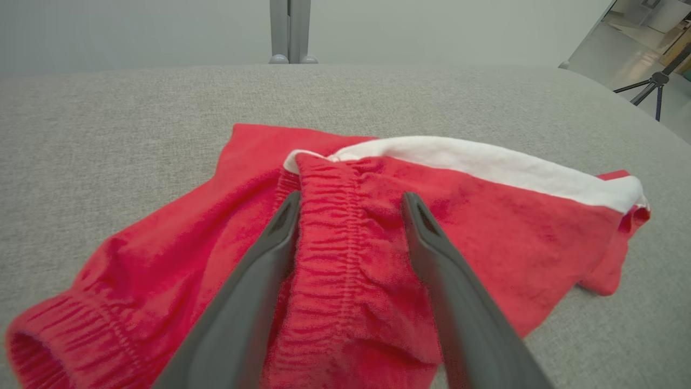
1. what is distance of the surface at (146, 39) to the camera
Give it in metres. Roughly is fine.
0.44 metres
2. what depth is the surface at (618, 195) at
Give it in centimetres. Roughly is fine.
16 centimetres
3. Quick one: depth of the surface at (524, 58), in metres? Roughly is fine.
0.82 metres
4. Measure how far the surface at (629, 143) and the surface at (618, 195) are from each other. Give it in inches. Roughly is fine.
9 inches
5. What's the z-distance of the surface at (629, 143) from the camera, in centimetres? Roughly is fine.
30 centimetres
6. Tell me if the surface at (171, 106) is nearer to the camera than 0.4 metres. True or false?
True
